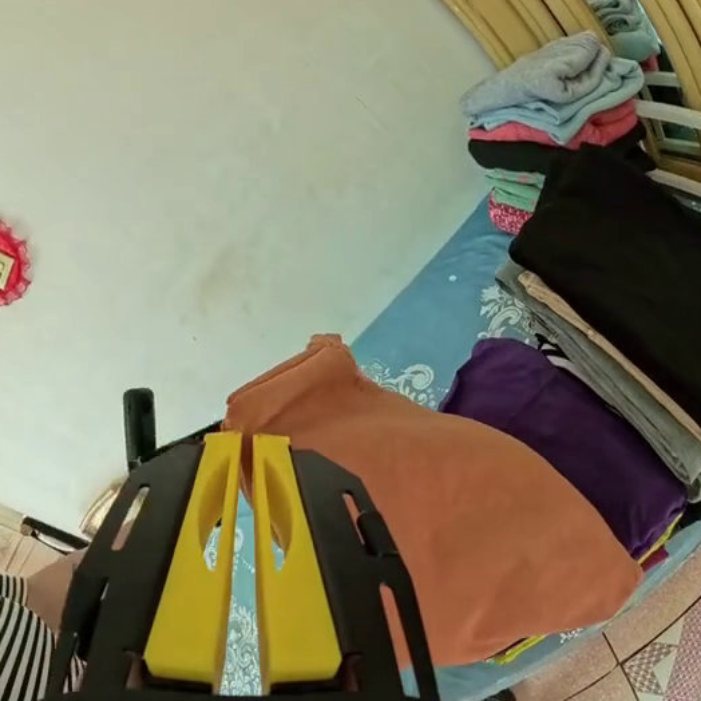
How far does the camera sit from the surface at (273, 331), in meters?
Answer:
The depth is 1.148 m.
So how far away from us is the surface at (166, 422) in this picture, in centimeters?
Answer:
115.1 cm or so.
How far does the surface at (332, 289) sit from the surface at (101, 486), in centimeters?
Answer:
Just about 113.5 cm.
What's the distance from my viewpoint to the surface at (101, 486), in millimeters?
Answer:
Around 1168 mm.
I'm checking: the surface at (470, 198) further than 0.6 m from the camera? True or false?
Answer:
True.
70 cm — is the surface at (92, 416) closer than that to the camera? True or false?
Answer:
False.
